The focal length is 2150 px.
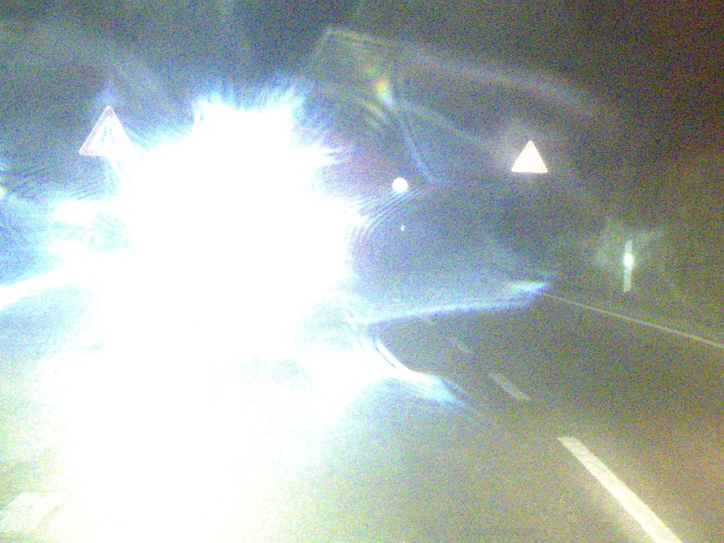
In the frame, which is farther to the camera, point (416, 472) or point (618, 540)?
point (416, 472)

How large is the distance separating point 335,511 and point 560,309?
39.4 m

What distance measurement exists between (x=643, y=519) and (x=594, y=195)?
3938cm

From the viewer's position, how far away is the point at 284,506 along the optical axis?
11.4 metres

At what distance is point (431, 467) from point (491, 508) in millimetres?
1566

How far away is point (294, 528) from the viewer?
10.8 meters

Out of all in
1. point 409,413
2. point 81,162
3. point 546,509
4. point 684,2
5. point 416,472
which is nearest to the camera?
point 546,509

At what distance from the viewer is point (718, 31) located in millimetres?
48084

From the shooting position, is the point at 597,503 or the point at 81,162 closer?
the point at 597,503

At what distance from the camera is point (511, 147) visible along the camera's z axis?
50.3 m

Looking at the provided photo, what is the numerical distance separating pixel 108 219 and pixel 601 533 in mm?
22250

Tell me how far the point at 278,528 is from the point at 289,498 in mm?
1134

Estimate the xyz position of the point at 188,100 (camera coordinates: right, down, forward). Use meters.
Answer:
(-2.56, -2.52, 31.93)

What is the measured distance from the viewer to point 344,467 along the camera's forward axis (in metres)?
13.0

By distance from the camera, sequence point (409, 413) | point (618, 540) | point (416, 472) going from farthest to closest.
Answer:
1. point (409, 413)
2. point (416, 472)
3. point (618, 540)

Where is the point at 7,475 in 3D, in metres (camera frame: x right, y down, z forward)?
(-3.93, 2.25, 23.99)

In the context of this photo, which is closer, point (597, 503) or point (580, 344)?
point (597, 503)

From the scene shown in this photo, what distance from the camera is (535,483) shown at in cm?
1253

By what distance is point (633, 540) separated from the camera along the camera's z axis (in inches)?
405

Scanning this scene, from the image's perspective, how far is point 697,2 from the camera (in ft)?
157

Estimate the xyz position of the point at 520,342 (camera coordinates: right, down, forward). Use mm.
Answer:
(3722, 1663, 50472)

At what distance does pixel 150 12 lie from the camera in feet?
104

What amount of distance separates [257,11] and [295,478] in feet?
65.1
